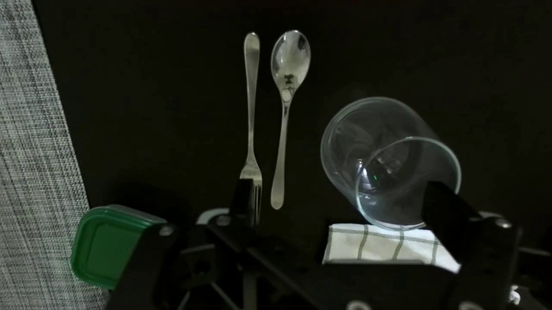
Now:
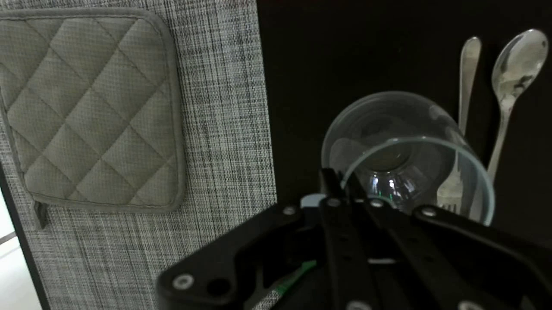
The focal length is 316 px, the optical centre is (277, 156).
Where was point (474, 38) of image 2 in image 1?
[252, 34]
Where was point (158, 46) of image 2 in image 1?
out of view
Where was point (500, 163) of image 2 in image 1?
[289, 149]
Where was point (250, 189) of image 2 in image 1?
[53, 179]
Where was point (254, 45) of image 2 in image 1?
[28, 22]
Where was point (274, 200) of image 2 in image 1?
[82, 190]
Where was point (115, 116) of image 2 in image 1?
out of view
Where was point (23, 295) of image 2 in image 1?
out of view
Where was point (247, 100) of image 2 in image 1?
[32, 83]
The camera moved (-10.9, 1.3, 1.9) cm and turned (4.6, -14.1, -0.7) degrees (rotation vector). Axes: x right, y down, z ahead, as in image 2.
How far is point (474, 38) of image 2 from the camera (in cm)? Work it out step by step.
Match in image 1: (252, 34)
Lens distortion: small
Without the rotation = (252, 34) rotated by (-4.6, 14.1, 0.7) degrees = (331, 61)
Disparity in x = 331 − 474 = -143 px
Pixels from centre = 331 − 277 = 54 px
Depth = (focal length × move right − pixels from centre × move ahead) ÷ disparity = (316 × (-10.9) − 54 × 1.9) ÷ (-143) = (-3444.4 − 102.6) ÷ (-143) = -3547 ÷ (-143) = 24.8 cm
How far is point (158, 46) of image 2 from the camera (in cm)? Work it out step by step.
Match in image 1: out of view, so can't triangulate
Depth by eye ≈ 29.7 cm
